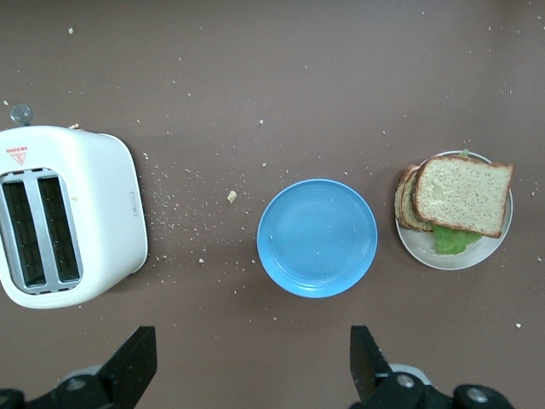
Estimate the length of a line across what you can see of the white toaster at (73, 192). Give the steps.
Physical size ~ 21.2 cm
Edge pixels: (73, 129), (73, 304)
Size in pixels = 304 - 129 = 175 px
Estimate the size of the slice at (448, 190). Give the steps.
Physical size ~ 14.0 cm
Edge pixels: (414, 184), (505, 201)
Size in pixels = sqrt((505 - 414)**2 + (201 - 184)**2) = 93 px
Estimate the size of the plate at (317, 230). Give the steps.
Physical size ~ 19.8 cm
Edge pixels: (274, 281), (359, 195)
Size in pixels = sqrt((359 - 274)**2 + (281 - 195)**2) = 121 px
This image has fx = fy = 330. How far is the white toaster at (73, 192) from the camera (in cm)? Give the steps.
Distance from the camera = focal length * physical size / size in pixels = 330 * 21.2 / 175 = 40.0 cm
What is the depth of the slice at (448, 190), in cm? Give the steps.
Distance from the camera = focal length * physical size / size in pixels = 330 * 14.0 / 93 = 49.7 cm
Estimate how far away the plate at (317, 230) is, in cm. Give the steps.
Distance from the camera = focal length * physical size / size in pixels = 330 * 19.8 / 121 = 54.0 cm
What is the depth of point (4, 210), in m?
0.380
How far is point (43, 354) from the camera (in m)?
0.572
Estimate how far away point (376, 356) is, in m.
0.120
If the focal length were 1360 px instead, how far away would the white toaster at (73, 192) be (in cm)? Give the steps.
Distance from the camera = focal length * physical size / size in pixels = 1360 * 21.2 / 175 = 164.8 cm
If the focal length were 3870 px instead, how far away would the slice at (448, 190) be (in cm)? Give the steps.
Distance from the camera = focal length * physical size / size in pixels = 3870 * 14.0 / 93 = 582.6 cm
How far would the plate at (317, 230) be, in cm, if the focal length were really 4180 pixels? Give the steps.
Distance from the camera = focal length * physical size / size in pixels = 4180 * 19.8 / 121 = 684.0 cm
